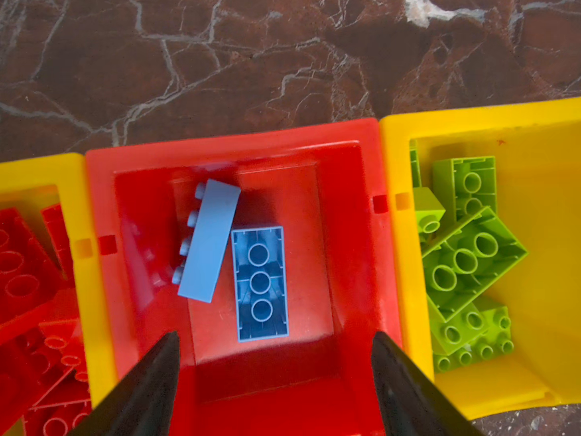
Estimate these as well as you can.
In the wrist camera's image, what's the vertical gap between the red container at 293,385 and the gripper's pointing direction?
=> Down by 4.3 in.
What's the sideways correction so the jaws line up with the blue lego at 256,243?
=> Left by 0.4 in.
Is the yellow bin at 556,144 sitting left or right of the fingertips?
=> Right.
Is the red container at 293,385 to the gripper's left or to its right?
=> Right.
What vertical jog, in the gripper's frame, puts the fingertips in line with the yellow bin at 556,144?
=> Up by 1.8 in.
